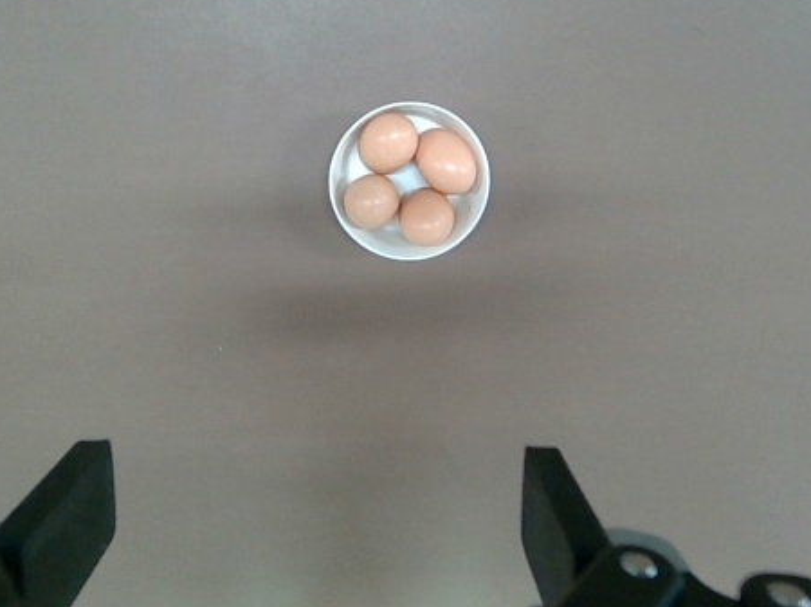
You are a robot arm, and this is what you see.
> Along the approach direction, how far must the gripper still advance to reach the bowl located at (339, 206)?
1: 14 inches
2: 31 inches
1: 14 inches
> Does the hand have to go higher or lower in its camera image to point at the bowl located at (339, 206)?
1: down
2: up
2: up
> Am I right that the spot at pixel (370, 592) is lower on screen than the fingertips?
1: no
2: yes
2: yes
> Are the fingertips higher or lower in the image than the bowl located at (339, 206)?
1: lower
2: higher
1: lower
